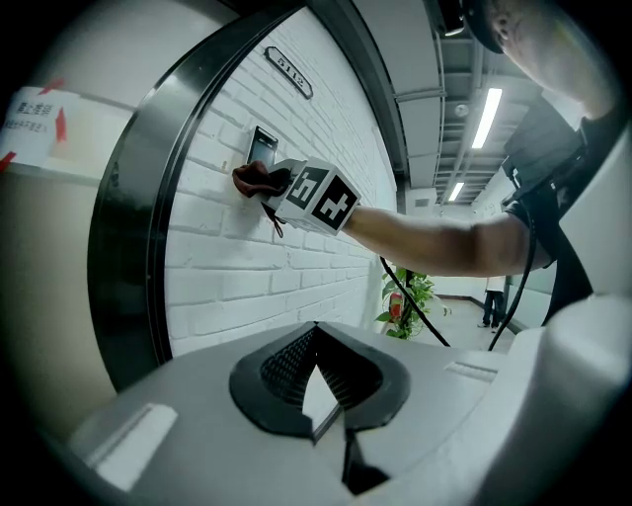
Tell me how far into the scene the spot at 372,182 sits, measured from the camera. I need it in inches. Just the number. 49.0
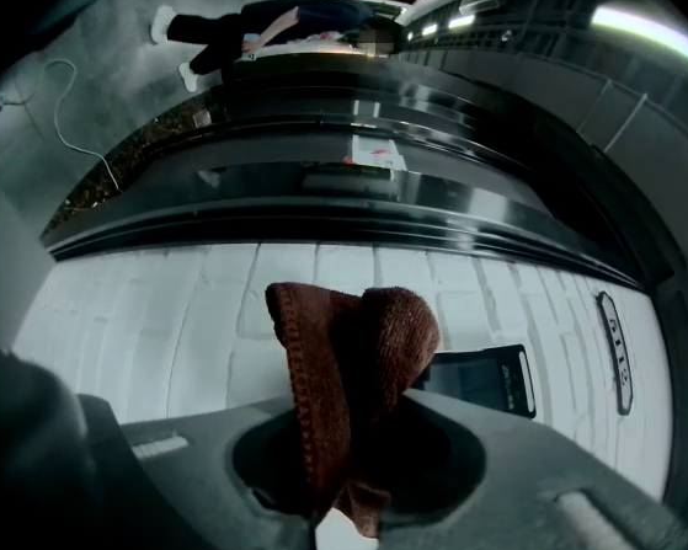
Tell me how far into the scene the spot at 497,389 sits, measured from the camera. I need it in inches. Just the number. 4.1
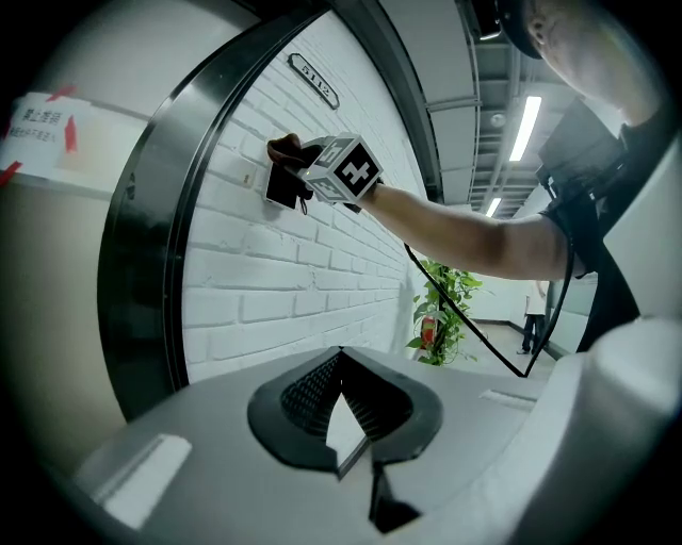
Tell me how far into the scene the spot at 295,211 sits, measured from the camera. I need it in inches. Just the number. 14.4
